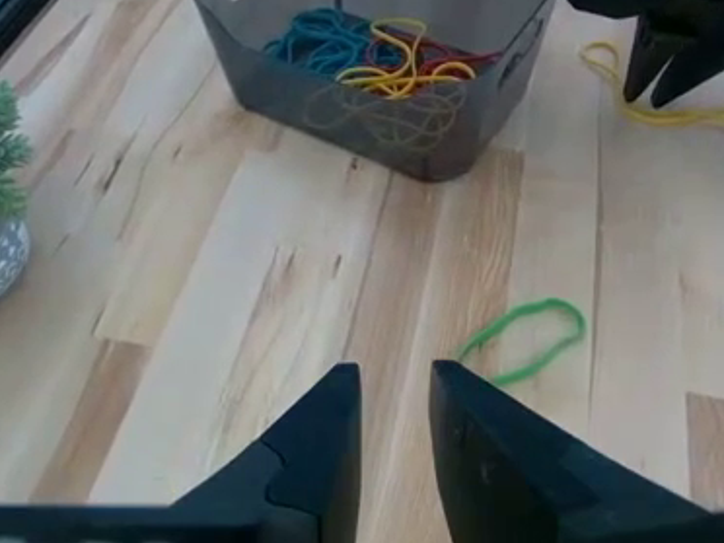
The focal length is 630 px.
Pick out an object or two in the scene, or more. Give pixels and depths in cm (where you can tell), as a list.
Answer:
- green band (524,331)
- yellow rubber band (699,113)
- grey translucent bin (378,41): 44.2 cm

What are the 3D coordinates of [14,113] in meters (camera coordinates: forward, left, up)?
(0.317, 0.178, 0.081)

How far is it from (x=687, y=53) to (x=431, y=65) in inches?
6.03

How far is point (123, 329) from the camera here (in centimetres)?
33.3

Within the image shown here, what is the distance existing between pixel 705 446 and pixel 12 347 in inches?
13.62

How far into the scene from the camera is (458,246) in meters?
0.355

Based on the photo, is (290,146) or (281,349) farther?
(290,146)

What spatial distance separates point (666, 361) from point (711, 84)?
21.7 centimetres

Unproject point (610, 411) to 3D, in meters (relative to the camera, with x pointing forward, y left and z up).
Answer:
(0.295, -0.115, -0.065)

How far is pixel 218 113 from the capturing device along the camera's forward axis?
0.431 metres

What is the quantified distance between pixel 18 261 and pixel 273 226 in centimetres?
14.2

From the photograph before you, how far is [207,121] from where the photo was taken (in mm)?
426

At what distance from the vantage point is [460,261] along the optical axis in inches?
13.74

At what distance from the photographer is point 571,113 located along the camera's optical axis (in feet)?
1.354

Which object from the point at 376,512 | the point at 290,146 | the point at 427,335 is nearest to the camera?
the point at 376,512

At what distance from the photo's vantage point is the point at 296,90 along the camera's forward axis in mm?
382

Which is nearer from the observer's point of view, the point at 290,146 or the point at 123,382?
the point at 123,382

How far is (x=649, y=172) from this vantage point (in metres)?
0.380
